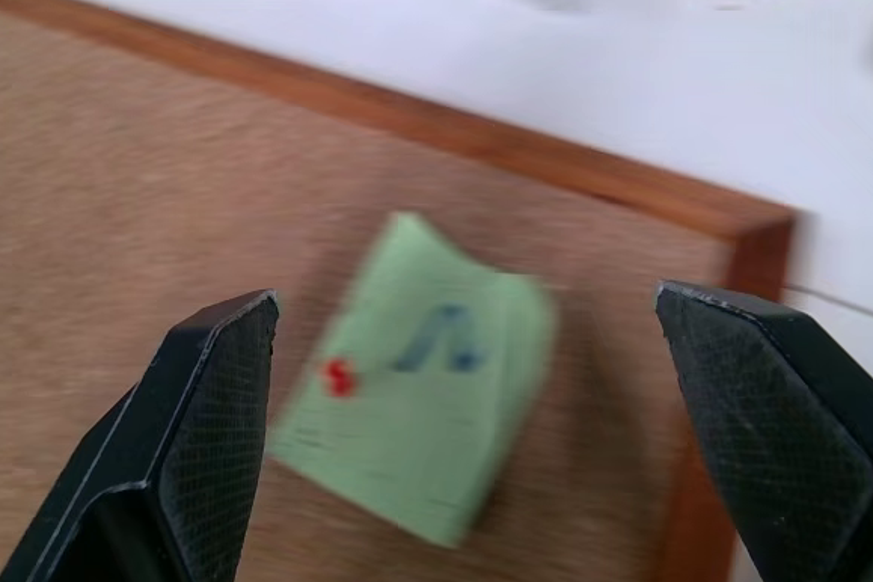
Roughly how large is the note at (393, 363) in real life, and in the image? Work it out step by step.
True size ≈ 5.6 cm
Edges: (325, 327), (516, 430)
Size in pixels = √((516 − 325)² + (430 − 327)²) = 217 px
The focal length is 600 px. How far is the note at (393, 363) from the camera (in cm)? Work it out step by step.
Depth = focal length × true size / size in pixels = 600 × 5.6 / 217 = 15.5 cm
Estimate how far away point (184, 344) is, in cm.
7.4
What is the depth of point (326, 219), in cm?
18.2
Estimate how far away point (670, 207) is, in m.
0.17
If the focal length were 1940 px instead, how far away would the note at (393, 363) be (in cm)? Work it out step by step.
Depth = focal length × true size / size in pixels = 1940 × 5.6 / 217 = 50.1 cm
